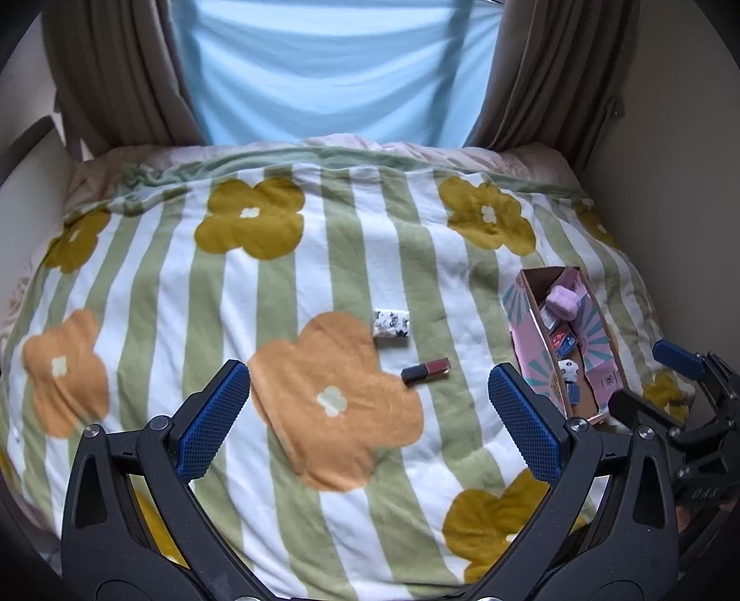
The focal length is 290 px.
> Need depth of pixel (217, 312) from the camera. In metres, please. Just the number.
0.446
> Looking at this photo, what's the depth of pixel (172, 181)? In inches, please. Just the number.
24.6
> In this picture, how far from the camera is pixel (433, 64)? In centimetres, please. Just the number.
79.7
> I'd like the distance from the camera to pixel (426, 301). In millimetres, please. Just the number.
530
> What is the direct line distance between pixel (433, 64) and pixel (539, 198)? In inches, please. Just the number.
24.3
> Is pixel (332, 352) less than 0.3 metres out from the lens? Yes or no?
no
